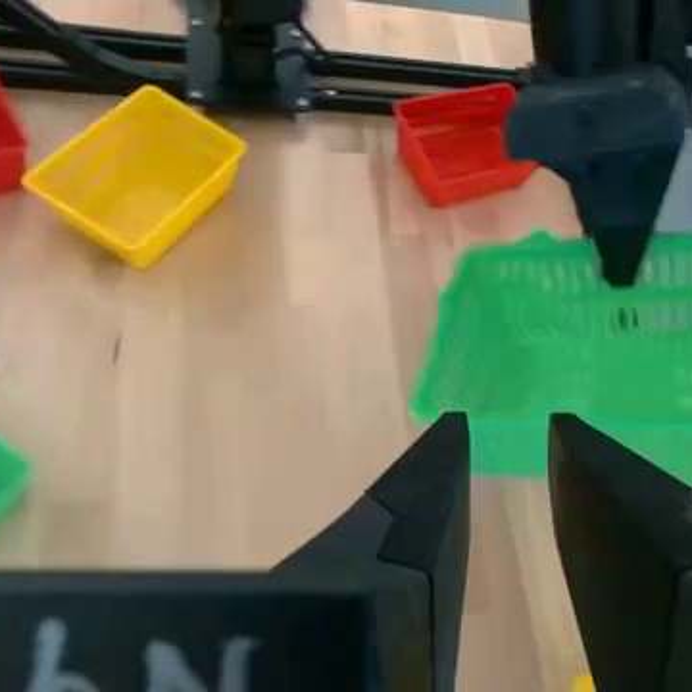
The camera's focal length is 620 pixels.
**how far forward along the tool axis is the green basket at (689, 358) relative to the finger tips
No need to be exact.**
0.18 m

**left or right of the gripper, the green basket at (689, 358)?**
right

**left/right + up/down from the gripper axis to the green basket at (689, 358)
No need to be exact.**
right 0.11 m / down 0.06 m

